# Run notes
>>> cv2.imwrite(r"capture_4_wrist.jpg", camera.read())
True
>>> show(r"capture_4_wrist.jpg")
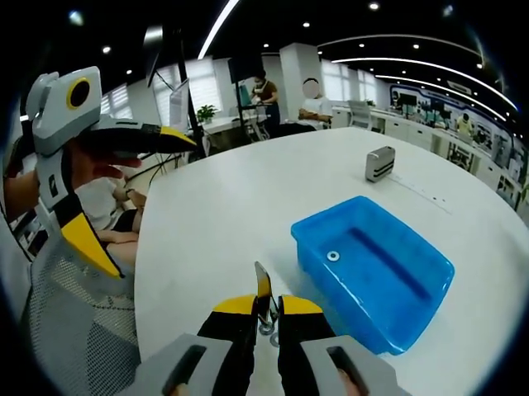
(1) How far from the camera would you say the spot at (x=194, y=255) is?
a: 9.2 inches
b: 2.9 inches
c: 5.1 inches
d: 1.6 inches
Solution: a
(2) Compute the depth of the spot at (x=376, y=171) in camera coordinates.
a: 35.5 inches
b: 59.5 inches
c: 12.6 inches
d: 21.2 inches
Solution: c
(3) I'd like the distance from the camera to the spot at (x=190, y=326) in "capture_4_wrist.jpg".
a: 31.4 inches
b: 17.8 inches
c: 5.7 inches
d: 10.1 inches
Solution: c
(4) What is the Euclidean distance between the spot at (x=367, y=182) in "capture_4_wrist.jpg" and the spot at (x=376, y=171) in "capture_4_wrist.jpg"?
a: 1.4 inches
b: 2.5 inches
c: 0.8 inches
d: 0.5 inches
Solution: a
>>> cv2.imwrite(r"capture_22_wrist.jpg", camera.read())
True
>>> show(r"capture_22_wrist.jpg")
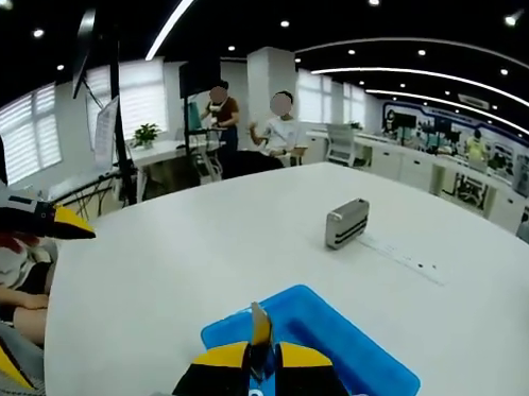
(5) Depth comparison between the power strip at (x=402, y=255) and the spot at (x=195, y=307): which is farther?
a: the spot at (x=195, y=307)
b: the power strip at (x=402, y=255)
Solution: b
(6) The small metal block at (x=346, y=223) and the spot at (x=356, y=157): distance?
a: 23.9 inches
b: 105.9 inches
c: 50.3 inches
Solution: b
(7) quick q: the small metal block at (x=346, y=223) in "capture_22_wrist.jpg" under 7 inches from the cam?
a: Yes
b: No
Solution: b
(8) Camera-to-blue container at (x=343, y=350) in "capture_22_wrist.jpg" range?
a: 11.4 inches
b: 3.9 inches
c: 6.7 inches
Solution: c
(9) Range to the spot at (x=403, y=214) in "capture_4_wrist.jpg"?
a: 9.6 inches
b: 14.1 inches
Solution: a
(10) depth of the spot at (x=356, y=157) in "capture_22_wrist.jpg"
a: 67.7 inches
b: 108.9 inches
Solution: b
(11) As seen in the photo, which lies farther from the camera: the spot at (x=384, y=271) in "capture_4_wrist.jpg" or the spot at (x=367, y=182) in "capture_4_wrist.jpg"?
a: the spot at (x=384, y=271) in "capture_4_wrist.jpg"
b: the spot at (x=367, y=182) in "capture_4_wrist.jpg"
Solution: b
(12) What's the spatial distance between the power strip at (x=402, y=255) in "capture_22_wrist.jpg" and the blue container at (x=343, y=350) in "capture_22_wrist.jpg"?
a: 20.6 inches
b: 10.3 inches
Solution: b
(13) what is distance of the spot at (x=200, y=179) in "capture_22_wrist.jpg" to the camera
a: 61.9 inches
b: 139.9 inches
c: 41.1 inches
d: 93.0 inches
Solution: d
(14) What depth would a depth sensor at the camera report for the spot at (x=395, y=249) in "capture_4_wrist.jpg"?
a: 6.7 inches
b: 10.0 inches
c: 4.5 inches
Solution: a
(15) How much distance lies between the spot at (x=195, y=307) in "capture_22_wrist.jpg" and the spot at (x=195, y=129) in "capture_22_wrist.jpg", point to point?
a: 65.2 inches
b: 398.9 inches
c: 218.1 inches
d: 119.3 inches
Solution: a
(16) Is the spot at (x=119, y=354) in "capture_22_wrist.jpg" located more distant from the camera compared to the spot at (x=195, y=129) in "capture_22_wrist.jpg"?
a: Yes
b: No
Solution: b
